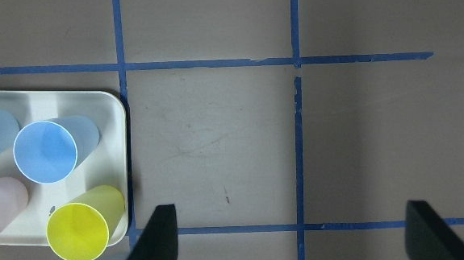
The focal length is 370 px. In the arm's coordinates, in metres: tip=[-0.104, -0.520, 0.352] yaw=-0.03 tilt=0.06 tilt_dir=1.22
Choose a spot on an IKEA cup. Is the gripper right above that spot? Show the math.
IKEA cup: at (52, 146)
Spot straight below the gripper: (266, 104)
Error right in the image ≈ -0.281 m
Error up in the image ≈ -0.046 m
Image right, in the arm's axes = (cos(yaw), sin(yaw)) = (cos(-0.03), sin(-0.03)) = (1.000, -0.030)
Image up, in the arm's axes = (-sin(yaw), cos(yaw)) = (0.030, 1.000)
Move = error right × image right + error up × image up = -0.281 × (1.000, -0.030) + (-0.046) × (0.030, 1.000) = (-0.282, -0.038) m
Goal = tip + move = (-0.104, -0.520) + (-0.282, -0.038) = (-0.386, -0.558) m
Distance to move = √((-0.282)² + (-0.038)²) = 0.285 m
Lined up (within 0.02 m)? 0.285 ≥ 0.02, so no
